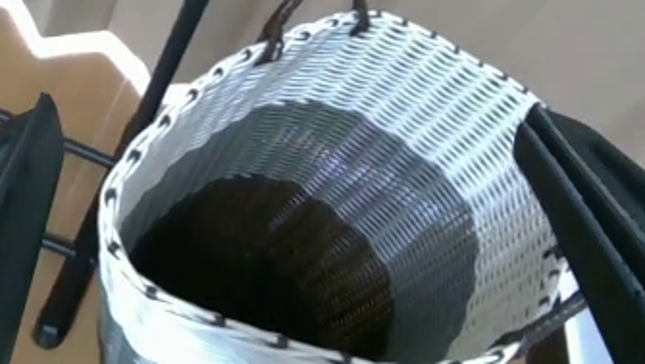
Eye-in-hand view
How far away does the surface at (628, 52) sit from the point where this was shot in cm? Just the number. 96
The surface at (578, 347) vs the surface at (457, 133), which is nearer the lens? surface at (457, 133)
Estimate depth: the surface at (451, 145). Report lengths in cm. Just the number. 78
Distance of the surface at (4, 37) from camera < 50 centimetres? no
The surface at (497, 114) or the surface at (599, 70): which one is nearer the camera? surface at (497, 114)
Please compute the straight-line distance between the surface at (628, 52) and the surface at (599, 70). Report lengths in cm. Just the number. 5
